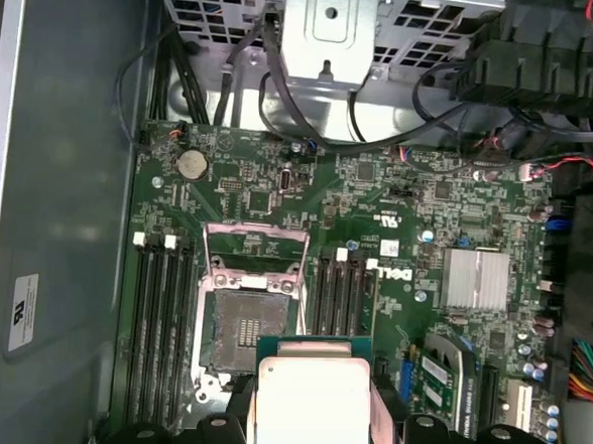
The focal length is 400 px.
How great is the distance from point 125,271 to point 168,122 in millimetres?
109

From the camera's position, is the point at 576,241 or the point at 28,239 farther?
the point at 576,241

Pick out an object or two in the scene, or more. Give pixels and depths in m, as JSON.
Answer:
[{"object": "open socket", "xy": [246, 326], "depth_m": 0.279}, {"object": "cpu", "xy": [312, 407], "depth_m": 0.149}]

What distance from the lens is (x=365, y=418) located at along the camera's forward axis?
5.90 inches

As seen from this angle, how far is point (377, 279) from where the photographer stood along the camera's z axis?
264 mm

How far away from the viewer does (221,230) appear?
231 millimetres

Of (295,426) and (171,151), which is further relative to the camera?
(171,151)

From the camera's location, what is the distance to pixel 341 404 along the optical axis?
0.149 m

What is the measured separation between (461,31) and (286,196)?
0.153m

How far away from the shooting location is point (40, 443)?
7.48 inches

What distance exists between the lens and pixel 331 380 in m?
0.149

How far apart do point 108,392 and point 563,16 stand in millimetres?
365

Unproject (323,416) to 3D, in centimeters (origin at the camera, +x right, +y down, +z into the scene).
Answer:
(1.0, 7.3, 14.9)

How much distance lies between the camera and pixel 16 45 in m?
0.130

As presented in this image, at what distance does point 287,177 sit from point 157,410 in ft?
0.608

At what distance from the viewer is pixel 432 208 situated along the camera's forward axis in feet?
0.968

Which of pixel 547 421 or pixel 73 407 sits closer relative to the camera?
pixel 73 407

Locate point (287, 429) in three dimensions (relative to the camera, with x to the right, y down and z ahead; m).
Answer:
(-0.003, 0.078, 0.149)
